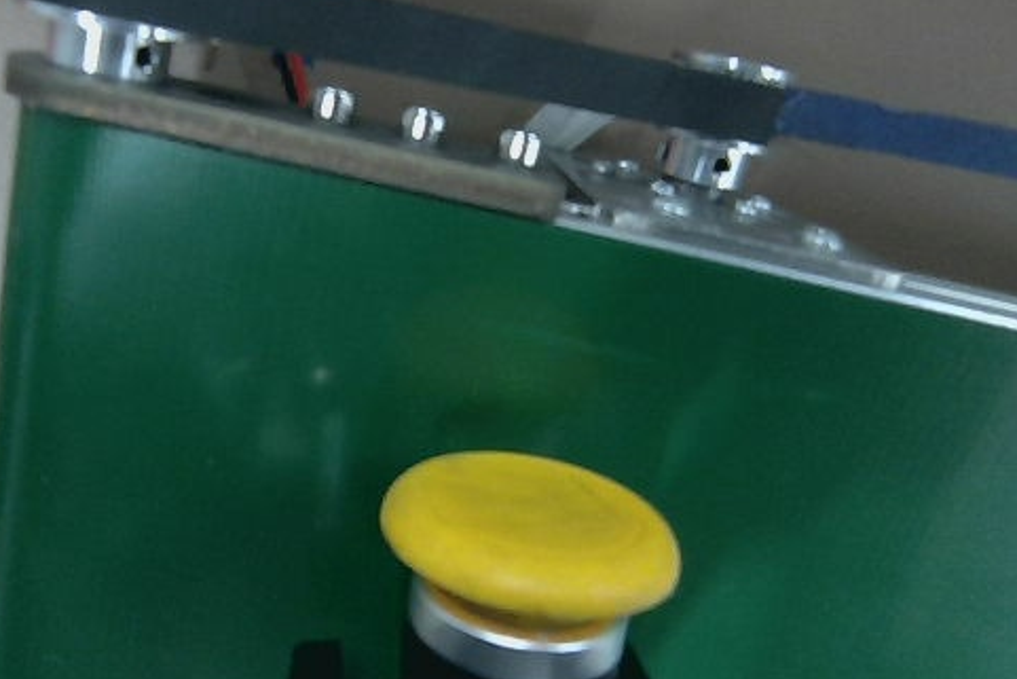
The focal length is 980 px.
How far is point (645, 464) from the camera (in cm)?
15.5
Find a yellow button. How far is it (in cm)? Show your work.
Position in the image: (540, 546)
Endpoints: (381, 515), (677, 574)
Apparent size = sqrt((677 - 381)^2 + (574 - 515)^2) = 302 px
Actual size ≈ 4.0 cm
Depth = focal length * actual size / apparent size = 980 * 4.0 / 302 = 13.0 cm
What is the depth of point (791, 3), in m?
0.198
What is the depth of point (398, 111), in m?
0.203
